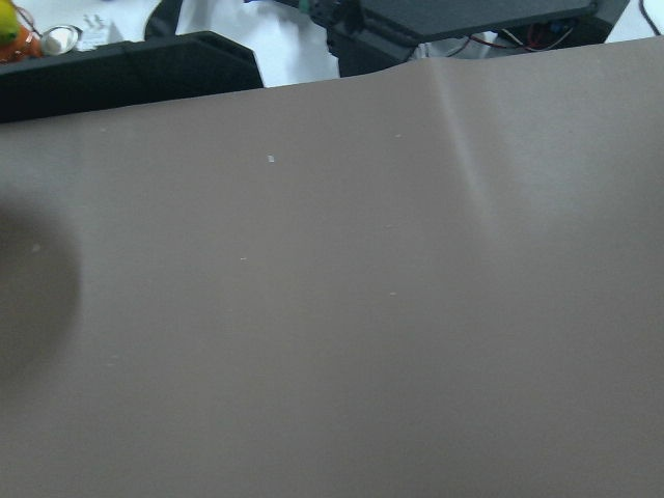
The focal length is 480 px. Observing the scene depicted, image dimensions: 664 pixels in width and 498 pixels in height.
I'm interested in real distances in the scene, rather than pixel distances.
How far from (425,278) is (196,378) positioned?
0.19m

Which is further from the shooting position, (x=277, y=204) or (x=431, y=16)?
(x=431, y=16)

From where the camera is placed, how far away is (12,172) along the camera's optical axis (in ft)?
1.43

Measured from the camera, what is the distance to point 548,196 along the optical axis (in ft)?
1.32

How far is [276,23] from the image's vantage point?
0.61m

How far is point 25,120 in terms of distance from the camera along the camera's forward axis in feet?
1.49

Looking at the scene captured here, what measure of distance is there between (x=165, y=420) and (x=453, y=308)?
0.23 metres

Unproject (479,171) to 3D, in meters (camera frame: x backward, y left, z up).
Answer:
(-0.414, -0.126, 0.069)

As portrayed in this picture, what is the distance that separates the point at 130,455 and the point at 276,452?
0.11 m

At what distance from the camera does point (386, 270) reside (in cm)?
39.0

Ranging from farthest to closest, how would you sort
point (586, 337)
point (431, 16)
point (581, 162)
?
1. point (431, 16)
2. point (581, 162)
3. point (586, 337)

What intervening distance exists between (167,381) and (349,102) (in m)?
0.28

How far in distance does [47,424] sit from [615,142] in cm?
51.6

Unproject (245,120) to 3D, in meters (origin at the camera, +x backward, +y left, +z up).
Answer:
(-0.443, 0.080, 0.120)

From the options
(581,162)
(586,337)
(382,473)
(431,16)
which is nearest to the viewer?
(382,473)

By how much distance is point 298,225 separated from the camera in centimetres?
40.6

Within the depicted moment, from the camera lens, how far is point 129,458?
1.159 ft

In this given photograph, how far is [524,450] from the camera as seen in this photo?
0.34 metres

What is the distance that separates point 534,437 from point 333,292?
7.09 inches

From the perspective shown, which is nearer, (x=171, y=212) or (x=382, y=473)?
(x=382, y=473)

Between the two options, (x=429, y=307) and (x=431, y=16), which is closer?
(x=429, y=307)

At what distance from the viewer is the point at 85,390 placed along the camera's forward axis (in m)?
0.37

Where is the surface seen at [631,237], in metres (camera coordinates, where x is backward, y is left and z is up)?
(-0.389, -0.241, 0.012)
